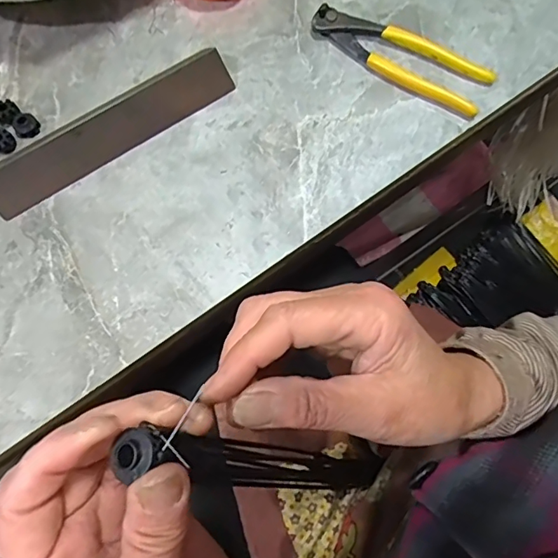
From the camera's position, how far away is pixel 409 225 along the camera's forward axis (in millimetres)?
1328

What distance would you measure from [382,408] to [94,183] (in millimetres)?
309

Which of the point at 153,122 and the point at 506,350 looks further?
the point at 153,122

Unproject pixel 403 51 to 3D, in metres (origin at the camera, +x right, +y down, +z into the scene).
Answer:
(0.113, -0.207, 0.439)

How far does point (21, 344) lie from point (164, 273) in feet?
0.377

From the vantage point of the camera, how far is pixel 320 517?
1.544 ft

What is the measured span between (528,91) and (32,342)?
0.467 metres

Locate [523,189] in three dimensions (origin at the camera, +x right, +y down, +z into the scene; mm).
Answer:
(519, -190, 1019)

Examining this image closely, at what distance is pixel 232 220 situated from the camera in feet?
1.320

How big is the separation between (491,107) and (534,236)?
0.923 meters

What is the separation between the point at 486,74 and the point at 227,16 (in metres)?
0.242

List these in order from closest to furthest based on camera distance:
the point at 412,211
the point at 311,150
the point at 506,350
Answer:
the point at 506,350
the point at 311,150
the point at 412,211

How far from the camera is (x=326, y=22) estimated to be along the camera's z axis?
0.441 meters

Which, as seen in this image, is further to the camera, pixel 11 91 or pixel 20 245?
pixel 11 91

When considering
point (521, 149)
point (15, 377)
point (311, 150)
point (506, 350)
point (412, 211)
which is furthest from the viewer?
point (412, 211)

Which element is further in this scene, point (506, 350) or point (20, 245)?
point (20, 245)

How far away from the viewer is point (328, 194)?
405 millimetres

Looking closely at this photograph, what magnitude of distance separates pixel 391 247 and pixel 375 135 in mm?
825

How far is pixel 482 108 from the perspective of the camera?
0.419 m

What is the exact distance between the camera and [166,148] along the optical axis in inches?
16.52

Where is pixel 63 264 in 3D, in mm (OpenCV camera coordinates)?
(-167, -12, 394)

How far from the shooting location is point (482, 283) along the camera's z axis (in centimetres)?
110.8

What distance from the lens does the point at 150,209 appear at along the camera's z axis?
1.329 ft
